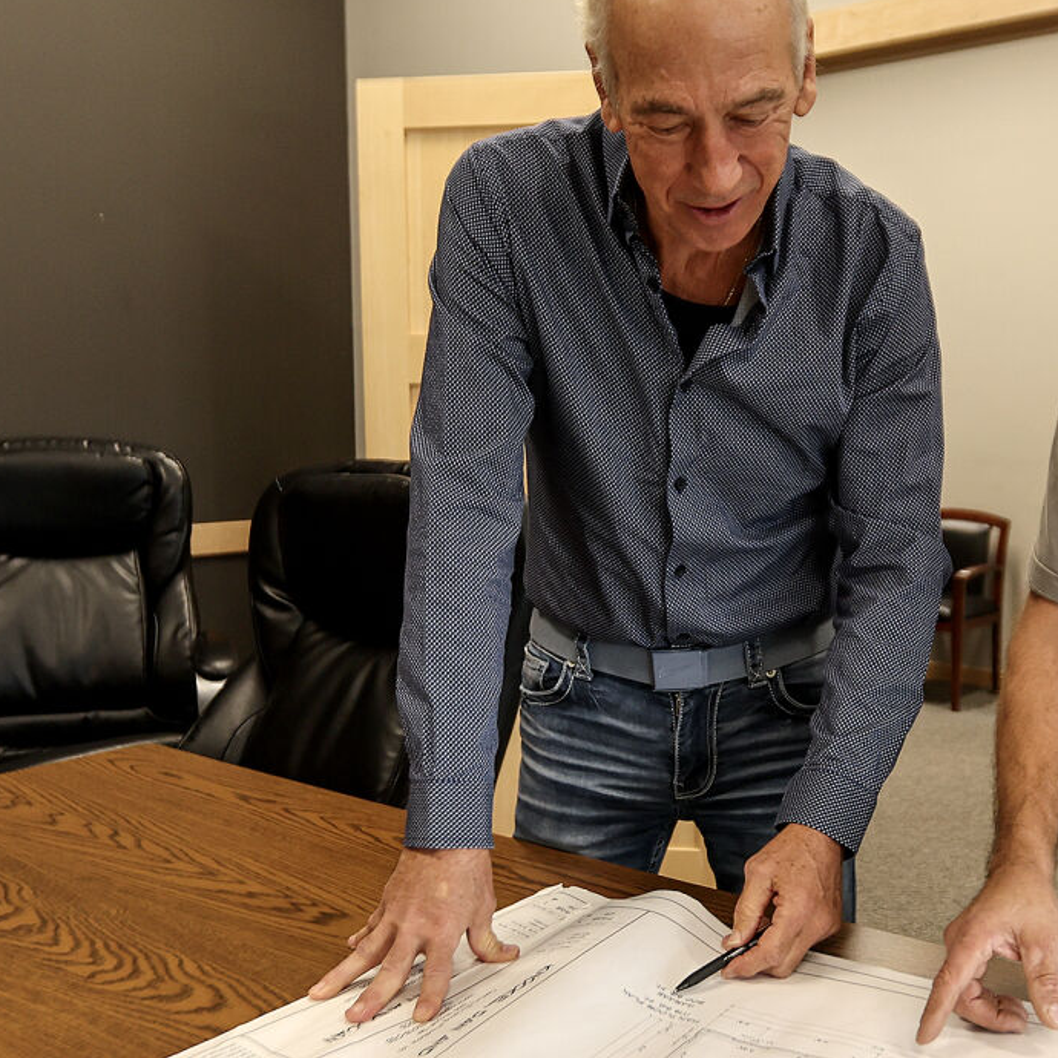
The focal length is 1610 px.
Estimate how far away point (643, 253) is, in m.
1.26
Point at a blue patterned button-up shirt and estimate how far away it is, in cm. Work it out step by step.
Position in the image: (670, 460)
Endpoints: (594, 115), (785, 822)
Span in pixels = sqrt((785 - 594)**2 + (822 - 115)**2) = 732 px
Real span ~ 57.6 cm
Depth = focal length * real span / span in pixels = 1610 * 57.6 / 732 = 126.7 cm
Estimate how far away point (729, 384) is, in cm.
125.4
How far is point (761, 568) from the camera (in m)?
1.34
